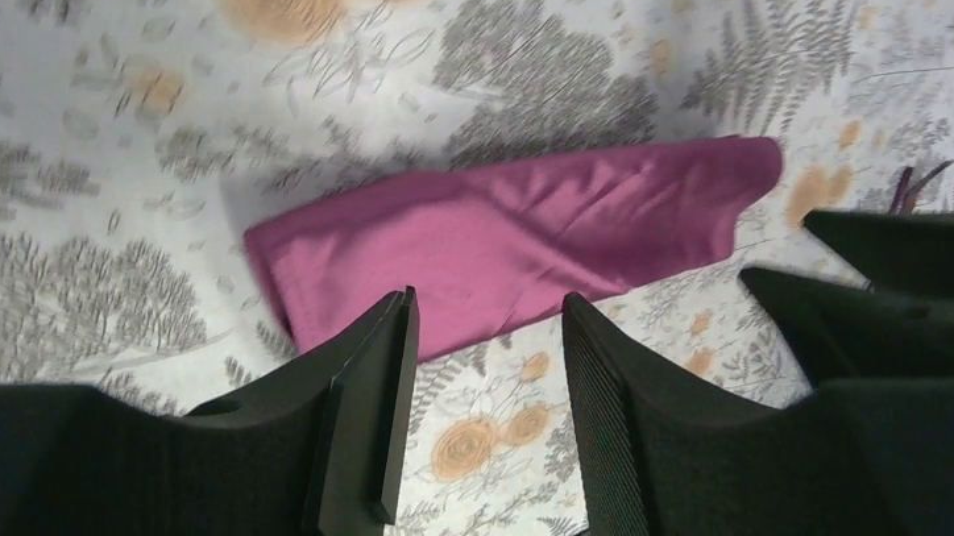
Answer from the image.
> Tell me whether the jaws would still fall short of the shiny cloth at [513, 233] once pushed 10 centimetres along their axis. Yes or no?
no
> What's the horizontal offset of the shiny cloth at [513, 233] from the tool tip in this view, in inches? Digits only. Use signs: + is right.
0.4
